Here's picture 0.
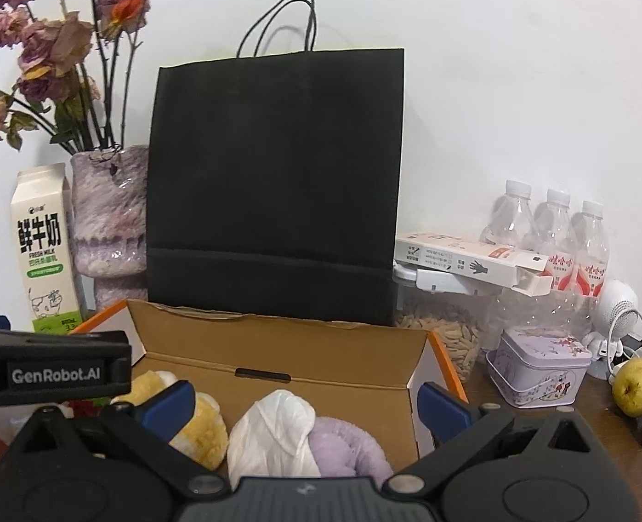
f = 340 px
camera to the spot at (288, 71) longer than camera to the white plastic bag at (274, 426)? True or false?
True.
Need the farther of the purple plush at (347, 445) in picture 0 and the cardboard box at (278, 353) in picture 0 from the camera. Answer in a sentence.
I think the cardboard box.
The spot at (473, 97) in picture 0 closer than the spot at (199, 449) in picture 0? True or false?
False.
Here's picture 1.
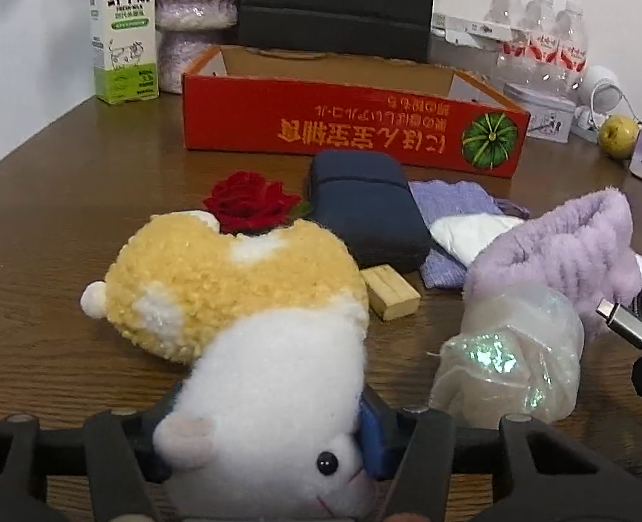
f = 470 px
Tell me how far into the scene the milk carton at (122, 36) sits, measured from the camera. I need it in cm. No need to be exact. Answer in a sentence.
That's 52cm.
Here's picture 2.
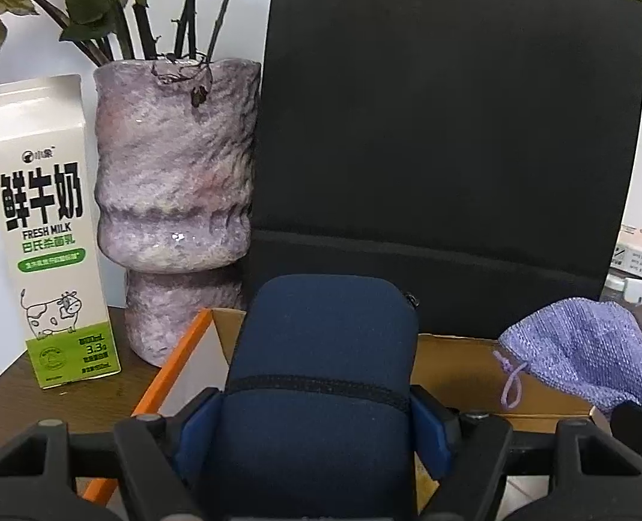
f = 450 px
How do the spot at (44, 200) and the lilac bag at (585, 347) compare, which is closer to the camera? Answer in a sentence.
The lilac bag at (585, 347) is closest.
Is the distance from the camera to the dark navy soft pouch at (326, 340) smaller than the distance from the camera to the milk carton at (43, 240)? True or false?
True.
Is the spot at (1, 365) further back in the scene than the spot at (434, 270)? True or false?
True.
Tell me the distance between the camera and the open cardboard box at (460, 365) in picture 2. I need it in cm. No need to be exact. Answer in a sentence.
I'd estimate 31cm.
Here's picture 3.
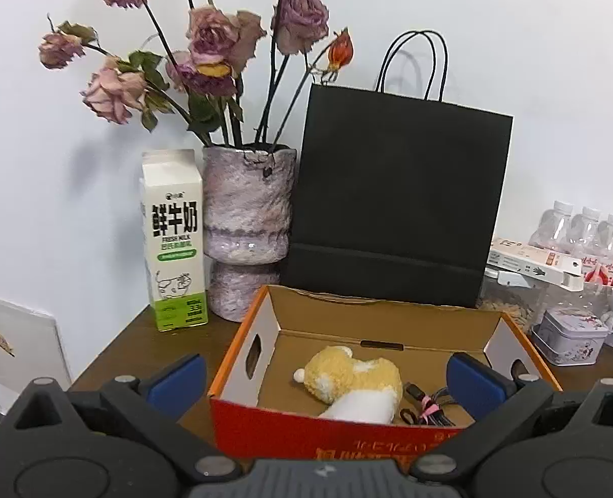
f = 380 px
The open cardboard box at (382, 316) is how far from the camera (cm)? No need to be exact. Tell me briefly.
48cm or so.
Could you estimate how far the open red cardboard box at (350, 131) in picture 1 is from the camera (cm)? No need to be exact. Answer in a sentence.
The depth is 42cm.
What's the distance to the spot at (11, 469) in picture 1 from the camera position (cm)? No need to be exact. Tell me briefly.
Close to 6cm.
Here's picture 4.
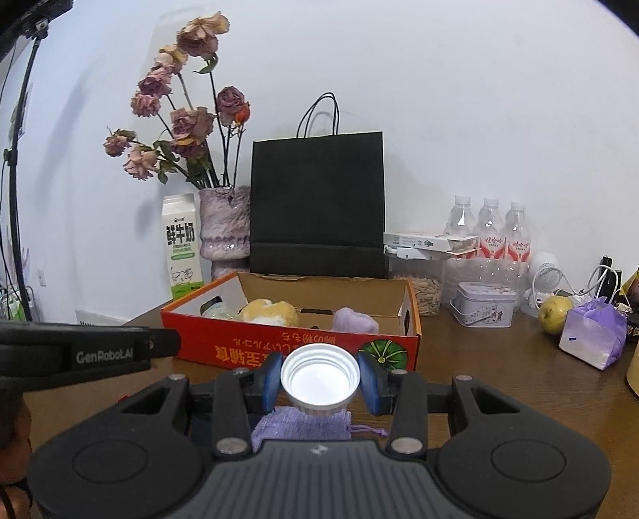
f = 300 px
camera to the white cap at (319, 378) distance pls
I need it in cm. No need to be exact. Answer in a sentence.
It's roughly 13cm from the lens.
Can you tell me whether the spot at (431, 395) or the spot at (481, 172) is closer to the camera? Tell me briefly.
The spot at (431, 395), by the look of it.
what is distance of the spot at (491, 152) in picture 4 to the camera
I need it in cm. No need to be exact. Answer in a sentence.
The depth is 53cm.
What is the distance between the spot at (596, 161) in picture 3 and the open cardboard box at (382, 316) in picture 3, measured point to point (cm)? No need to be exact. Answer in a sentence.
I'd say 46cm.
